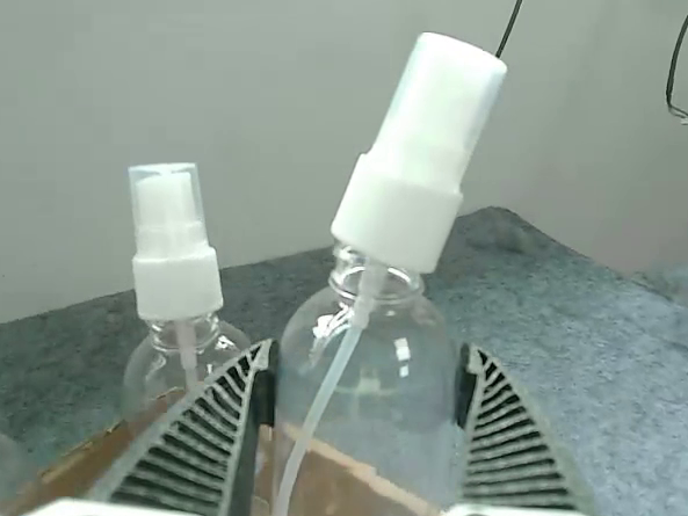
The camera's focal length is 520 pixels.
What is the distance between the camera and point column 651, row 418?
0.256 metres
Need depth of point column 392, row 319 from the camera.
0.102 metres
i need the depth for point column 263, row 364
0.111 metres
How long would a straight line from point column 238, row 173 to point column 505, row 427 be?
0.274 metres
depth from camera for point column 238, row 173
0.337 metres
Estimate the real-world distance between point column 58, row 320 and point column 263, row 364.
0.284 metres
For this image, determine the depth of point column 63, row 133.
0.283 metres
What's the camera's distance to point column 505, row 427?
0.095 metres
